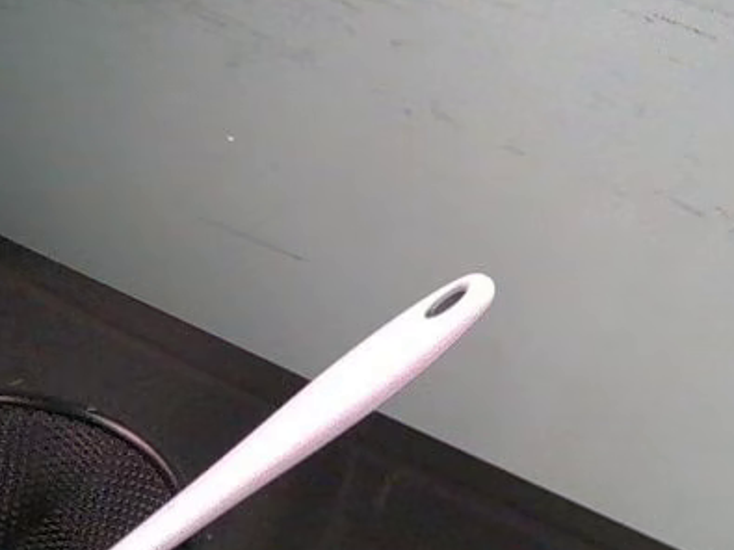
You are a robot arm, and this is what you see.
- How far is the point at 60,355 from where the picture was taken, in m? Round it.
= 0.39
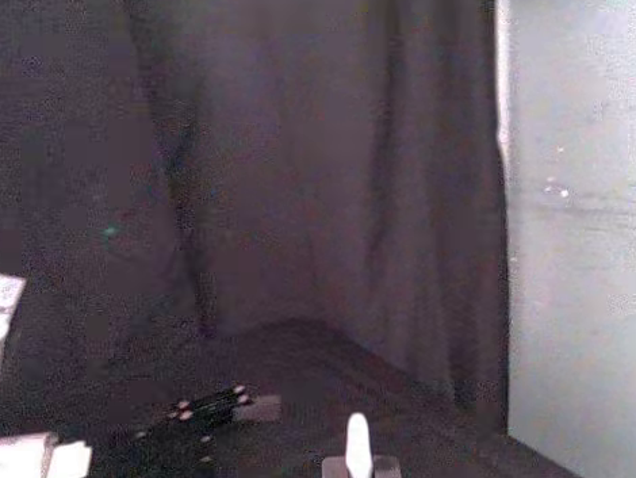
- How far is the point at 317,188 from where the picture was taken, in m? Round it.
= 0.81
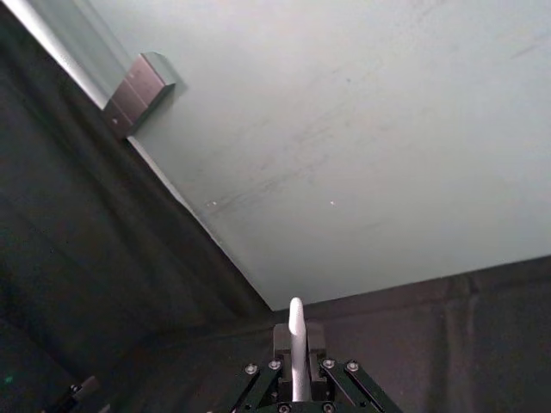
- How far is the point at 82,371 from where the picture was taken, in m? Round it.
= 0.84
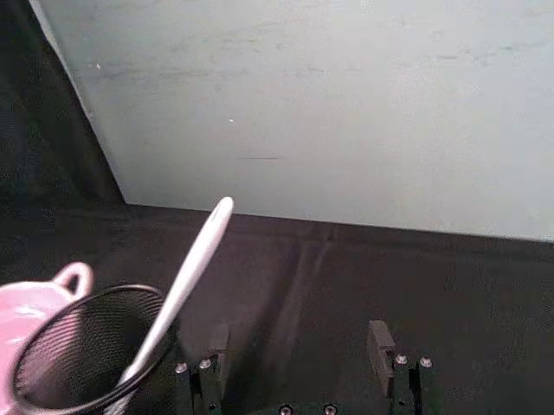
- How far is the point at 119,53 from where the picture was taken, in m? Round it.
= 0.76
